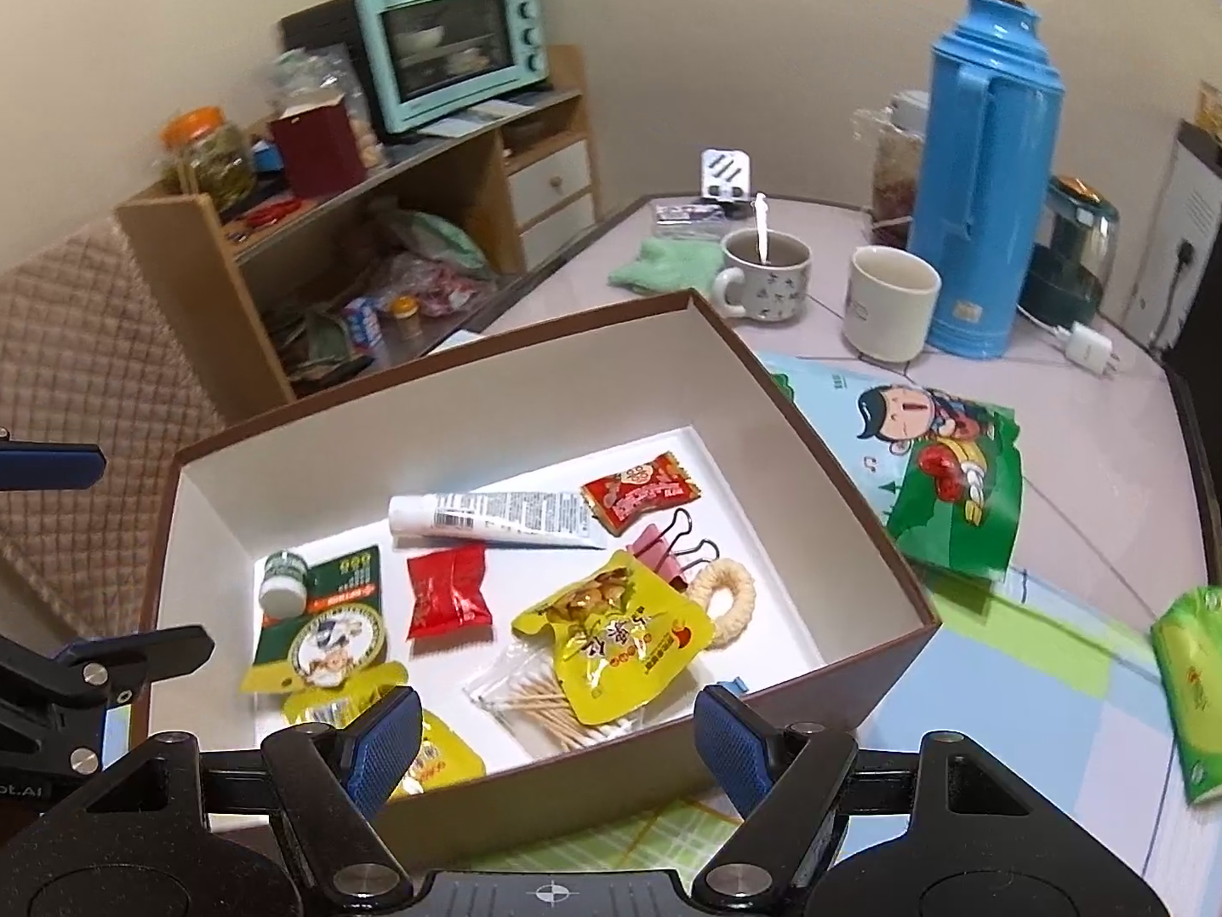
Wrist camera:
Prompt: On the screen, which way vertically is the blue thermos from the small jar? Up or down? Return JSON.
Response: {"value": "up"}

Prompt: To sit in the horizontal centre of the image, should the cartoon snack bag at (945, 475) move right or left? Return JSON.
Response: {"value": "left"}

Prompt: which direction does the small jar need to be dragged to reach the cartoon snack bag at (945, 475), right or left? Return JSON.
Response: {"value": "right"}

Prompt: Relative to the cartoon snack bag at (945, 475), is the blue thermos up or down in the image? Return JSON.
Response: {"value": "up"}

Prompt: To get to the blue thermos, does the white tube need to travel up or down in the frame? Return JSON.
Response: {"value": "up"}

